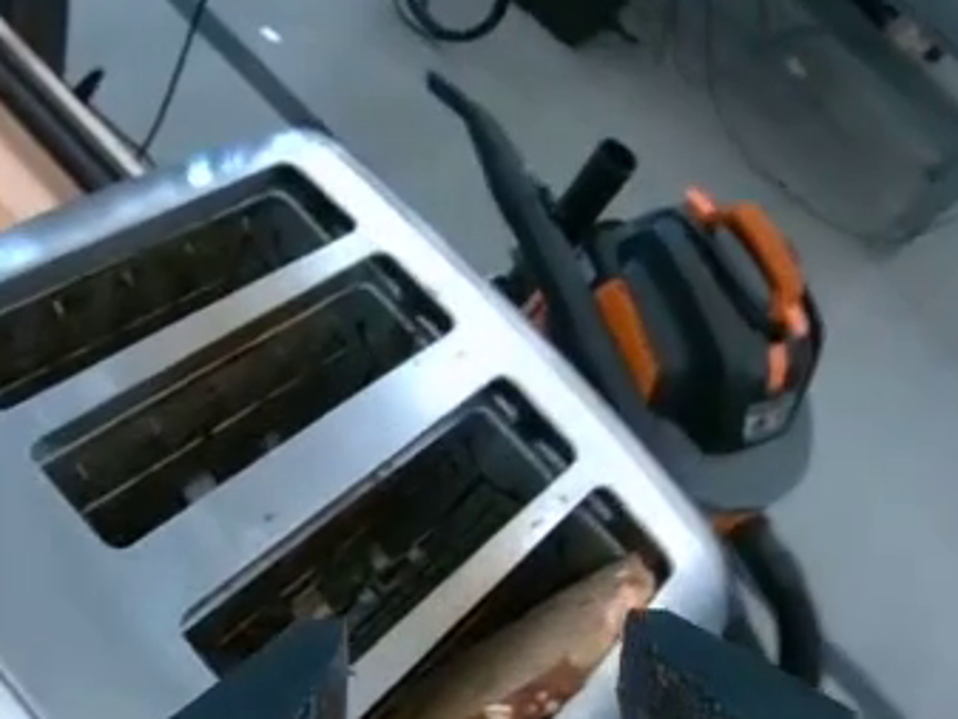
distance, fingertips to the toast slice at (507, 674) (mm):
159
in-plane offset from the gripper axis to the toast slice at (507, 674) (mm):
18 to the right, 89 down
